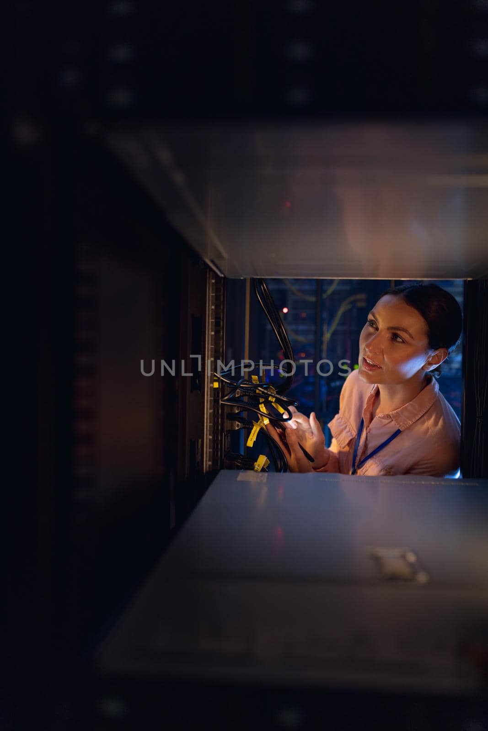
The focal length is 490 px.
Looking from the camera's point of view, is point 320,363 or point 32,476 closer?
point 32,476

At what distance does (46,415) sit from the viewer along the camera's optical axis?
0.37 meters

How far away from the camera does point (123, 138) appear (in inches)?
16.4

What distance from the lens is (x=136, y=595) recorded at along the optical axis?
0.48m

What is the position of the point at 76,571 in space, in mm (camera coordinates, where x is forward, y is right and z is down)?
(389, -134, 165)

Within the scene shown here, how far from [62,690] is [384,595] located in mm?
293

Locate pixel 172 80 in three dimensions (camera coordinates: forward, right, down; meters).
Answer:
(0.36, -0.05, -0.21)

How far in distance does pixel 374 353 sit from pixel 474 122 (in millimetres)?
1073

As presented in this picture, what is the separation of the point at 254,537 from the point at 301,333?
472 cm

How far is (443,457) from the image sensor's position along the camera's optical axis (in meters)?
1.34

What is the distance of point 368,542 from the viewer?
60 centimetres

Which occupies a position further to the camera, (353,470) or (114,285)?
(353,470)

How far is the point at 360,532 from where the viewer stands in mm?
646

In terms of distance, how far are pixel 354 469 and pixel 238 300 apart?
2.35 m

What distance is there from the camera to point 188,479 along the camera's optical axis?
911mm

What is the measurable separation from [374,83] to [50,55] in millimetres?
242

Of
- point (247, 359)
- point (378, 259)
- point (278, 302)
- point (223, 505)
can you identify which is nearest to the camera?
point (223, 505)

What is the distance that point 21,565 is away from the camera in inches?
14.7

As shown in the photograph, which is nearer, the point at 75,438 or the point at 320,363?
the point at 75,438

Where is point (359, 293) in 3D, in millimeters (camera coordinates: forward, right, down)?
(5609, 1329, -831)

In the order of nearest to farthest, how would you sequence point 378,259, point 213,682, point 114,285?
1. point 213,682
2. point 114,285
3. point 378,259

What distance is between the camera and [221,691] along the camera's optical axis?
0.35 meters

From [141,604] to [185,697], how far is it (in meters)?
0.12
